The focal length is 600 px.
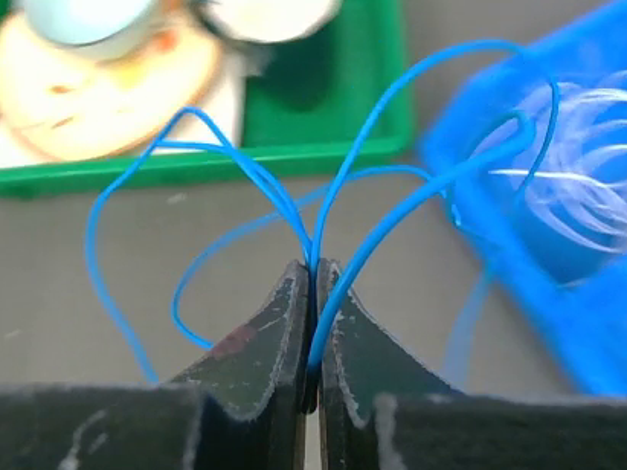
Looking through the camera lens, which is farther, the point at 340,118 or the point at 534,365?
the point at 340,118

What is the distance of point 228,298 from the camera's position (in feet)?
1.499

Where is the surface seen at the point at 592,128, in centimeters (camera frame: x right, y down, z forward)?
(22.3, -8.4, 46.4)

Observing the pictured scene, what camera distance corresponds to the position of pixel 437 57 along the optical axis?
0.504 m

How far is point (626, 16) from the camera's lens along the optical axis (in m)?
0.391

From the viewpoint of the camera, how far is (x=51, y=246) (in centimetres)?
48.6

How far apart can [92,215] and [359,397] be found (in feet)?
1.481

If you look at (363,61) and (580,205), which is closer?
(580,205)

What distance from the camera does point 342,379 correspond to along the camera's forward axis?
81 millimetres

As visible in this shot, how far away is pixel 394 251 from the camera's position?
0.455 m

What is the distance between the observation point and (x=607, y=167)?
1.490 ft

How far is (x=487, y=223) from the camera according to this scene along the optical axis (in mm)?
397

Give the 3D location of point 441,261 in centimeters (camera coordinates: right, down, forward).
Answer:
(9.6, 2.0, 44.8)

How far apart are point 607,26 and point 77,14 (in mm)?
408

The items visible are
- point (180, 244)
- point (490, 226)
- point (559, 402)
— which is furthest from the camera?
point (180, 244)

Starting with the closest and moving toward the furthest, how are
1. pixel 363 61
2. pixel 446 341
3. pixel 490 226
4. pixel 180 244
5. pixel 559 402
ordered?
pixel 559 402, pixel 490 226, pixel 446 341, pixel 180 244, pixel 363 61

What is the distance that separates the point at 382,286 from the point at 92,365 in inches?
8.73

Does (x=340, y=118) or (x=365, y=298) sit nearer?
(x=365, y=298)

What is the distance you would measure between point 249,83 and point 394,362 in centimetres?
45.5

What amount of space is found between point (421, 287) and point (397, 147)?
106mm

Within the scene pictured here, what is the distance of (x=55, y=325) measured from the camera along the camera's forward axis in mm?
464

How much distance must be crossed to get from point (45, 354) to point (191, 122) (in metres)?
0.208

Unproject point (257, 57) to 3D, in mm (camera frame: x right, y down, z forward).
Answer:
(-40, -127, 421)
